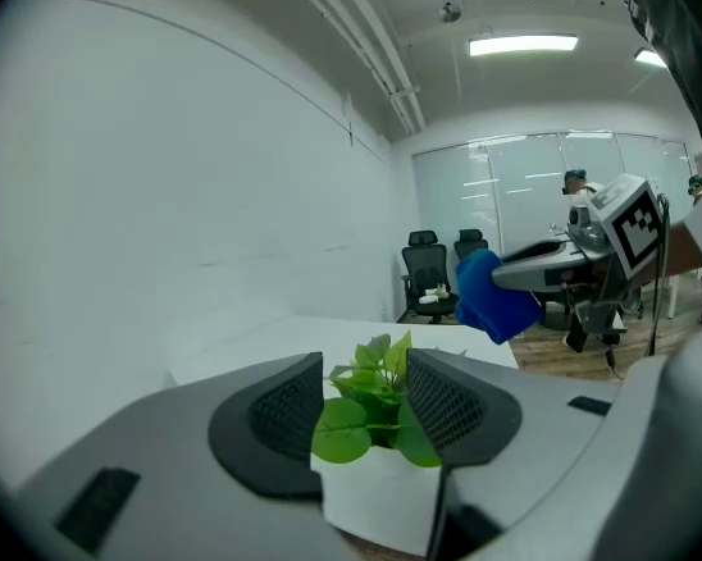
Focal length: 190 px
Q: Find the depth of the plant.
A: About 0.18 m
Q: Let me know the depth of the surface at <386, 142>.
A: About 2.16 m
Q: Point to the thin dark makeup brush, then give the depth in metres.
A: No thin dark makeup brush in this image
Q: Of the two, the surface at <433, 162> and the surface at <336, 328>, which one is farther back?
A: The surface at <433, 162>
